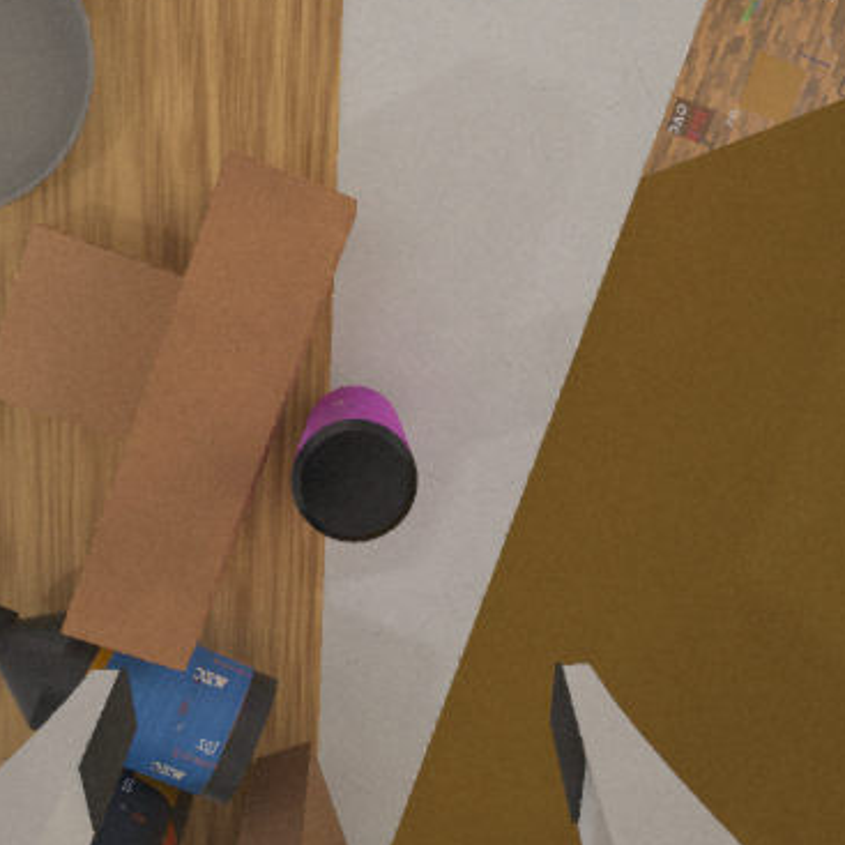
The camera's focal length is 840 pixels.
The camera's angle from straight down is 10°.
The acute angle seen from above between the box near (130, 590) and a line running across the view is 69°.
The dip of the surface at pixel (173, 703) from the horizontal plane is 33°.
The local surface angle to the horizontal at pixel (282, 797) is 90°.
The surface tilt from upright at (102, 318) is 90°.
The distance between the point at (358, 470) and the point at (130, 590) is 14 centimetres.
